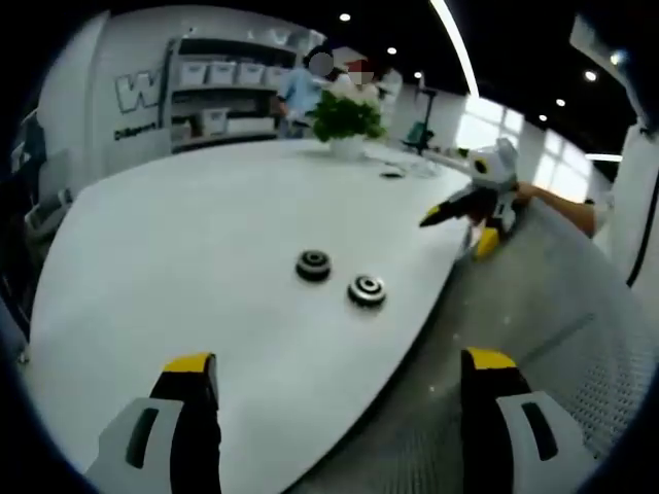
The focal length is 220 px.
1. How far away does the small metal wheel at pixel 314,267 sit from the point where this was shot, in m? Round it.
0.26 m
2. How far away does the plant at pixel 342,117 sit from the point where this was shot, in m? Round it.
0.78 m
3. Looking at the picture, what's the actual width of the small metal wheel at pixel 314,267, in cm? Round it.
4 cm
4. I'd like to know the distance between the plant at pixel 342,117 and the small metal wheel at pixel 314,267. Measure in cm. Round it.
78 cm
